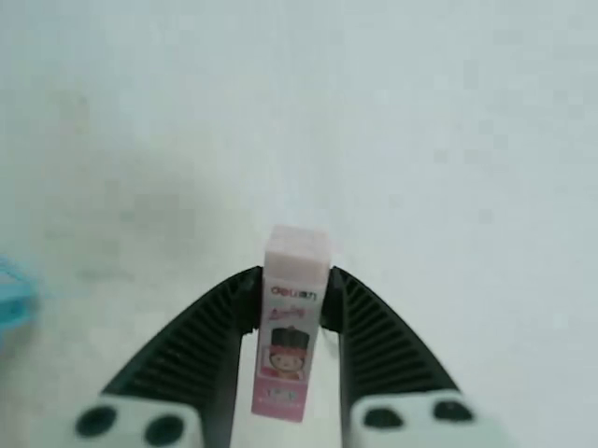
What depth does the camera see the eraser @ <291, 327> at? [centimetres]

About 12.9 centimeters.

What is the distance between the camera and the surface at <286, 309>? [centimetres]

About 12.6 centimeters.

I need to know if the surface at <40, 319> is closer than 10 centimeters to the camera. Reply YES or NO.

NO.

Of the surface at <407, 371> and the surface at <224, 91>, which has the smaller depth?

The surface at <407, 371>.

what is distance of the surface at <530, 361> to the camera
[centimetres]

About 22.7 centimeters.

Looking at this photo, what's the depth of the surface at <142, 52>? [centimetres]

About 21.2 centimeters.

How far do you reckon the surface at <40, 319> is from the surface at <142, 52>? [centimetres]

About 14.9 centimeters.

